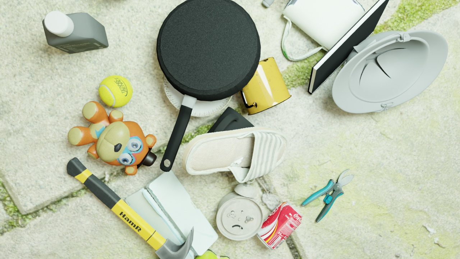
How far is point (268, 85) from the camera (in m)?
0.64
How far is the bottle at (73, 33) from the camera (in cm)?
60.2
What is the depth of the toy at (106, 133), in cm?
67.9
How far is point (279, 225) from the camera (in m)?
0.73
